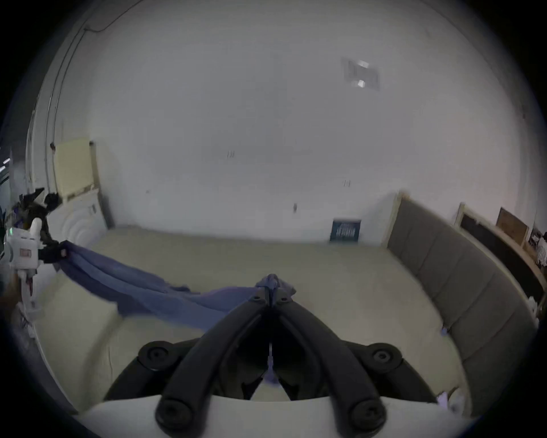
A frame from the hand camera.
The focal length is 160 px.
Comparing how far point (381, 175) and point (255, 85) are from the camera, the nearer is point (255, 85).
Comparing point (341, 242) with point (271, 144), the nearer to the camera is point (271, 144).
Relative to the camera, point (155, 257) sits at a depth of 681 mm.
Point (229, 135) and point (381, 175) are 810 mm apart.
Point (341, 242) and point (255, 85) are 935 mm apart.
The estimated depth of point (385, 325) from the camera is 367 mm.
